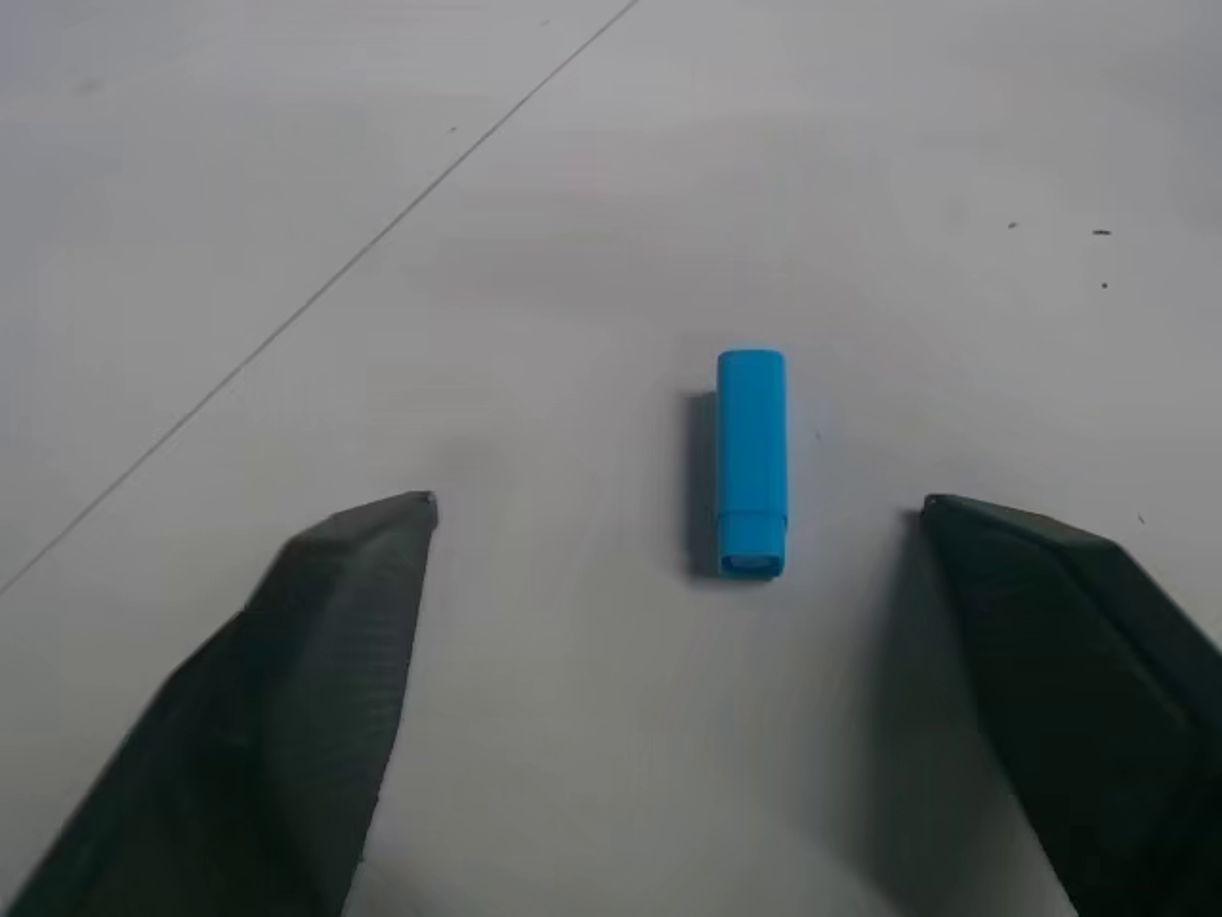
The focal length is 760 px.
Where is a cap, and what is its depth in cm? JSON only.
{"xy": [755, 465], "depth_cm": 10.3}
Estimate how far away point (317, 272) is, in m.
0.158
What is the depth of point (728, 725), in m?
0.095
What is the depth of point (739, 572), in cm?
10.4
